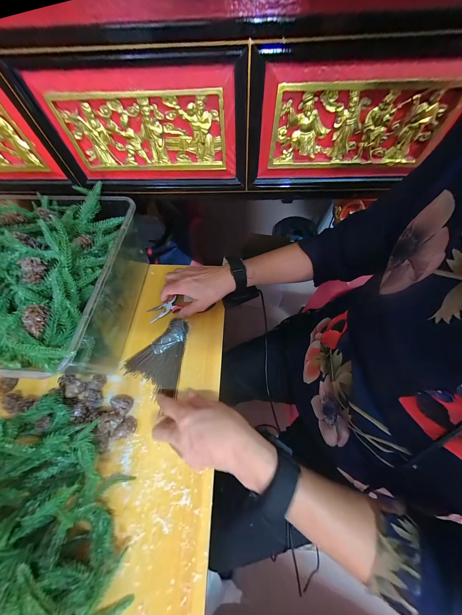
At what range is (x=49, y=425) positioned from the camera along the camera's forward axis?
28.8 cm

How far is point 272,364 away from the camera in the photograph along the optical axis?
48.4 cm

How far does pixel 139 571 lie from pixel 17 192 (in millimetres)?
594

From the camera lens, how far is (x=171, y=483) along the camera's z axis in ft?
0.921

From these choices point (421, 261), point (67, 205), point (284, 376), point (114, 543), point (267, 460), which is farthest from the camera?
point (284, 376)

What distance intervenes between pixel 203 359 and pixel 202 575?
259 mm

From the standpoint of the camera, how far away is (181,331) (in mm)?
371

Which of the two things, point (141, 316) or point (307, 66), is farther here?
point (141, 316)

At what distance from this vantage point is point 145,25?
19.8 centimetres

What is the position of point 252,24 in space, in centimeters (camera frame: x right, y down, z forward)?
(2.2, -28.6, 20.2)

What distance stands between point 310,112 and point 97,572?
23.80 inches

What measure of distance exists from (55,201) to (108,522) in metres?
0.494

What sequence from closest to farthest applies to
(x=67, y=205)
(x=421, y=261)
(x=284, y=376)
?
(x=421, y=261) < (x=67, y=205) < (x=284, y=376)

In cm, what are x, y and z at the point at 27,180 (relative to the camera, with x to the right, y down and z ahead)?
(-34.7, -21.6, 34.0)

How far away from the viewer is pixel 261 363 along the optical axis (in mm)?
472

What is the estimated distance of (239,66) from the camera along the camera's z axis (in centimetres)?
21.6

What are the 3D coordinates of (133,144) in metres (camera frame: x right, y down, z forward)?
(-0.142, -0.237, 0.291)

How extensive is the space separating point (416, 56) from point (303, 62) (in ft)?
0.384

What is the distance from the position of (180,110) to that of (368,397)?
0.432m

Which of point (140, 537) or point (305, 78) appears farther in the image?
point (140, 537)

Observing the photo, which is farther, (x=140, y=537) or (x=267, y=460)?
(x=140, y=537)

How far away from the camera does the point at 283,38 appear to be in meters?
0.197

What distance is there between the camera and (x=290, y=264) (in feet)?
1.137
